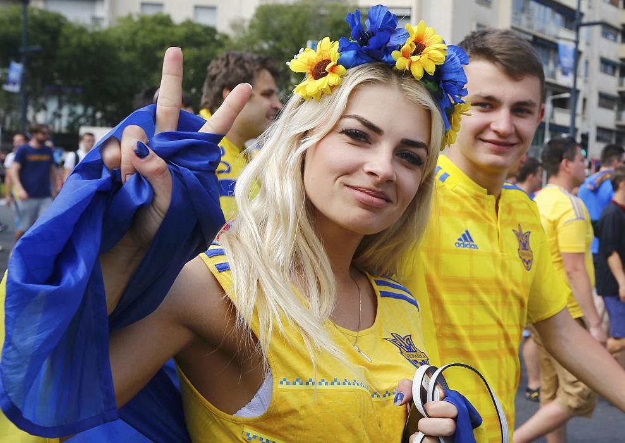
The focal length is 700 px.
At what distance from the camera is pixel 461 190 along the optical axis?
100 inches

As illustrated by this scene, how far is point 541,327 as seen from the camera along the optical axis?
8.84ft

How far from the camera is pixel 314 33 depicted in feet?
125

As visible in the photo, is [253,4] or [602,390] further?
[253,4]

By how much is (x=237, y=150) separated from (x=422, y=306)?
8.99 ft

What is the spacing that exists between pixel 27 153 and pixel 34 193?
0.72 meters

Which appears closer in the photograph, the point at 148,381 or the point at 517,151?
the point at 148,381

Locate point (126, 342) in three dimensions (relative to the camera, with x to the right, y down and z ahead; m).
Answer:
(-0.37, 0.24, 1.39)

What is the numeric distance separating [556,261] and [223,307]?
4.17 metres

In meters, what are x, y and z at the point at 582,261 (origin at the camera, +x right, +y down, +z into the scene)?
(1.92, 0.29, 4.95)

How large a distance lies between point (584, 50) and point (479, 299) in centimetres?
5612

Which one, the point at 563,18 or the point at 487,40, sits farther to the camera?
the point at 563,18

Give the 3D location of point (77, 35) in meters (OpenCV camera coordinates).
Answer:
(-12.28, -9.72, 36.38)

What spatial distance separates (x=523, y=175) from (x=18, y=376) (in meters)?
7.42

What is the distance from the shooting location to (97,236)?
1175mm

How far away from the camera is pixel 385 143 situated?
70.6 inches

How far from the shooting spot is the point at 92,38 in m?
36.5

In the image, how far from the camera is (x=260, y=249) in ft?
5.77

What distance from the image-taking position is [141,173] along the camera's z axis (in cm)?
123

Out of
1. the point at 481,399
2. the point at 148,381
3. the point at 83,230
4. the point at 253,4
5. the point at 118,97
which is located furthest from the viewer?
the point at 253,4

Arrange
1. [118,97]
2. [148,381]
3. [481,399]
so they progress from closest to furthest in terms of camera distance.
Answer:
1. [148,381]
2. [481,399]
3. [118,97]

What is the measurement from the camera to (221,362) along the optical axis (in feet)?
5.30

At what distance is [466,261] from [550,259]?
521mm
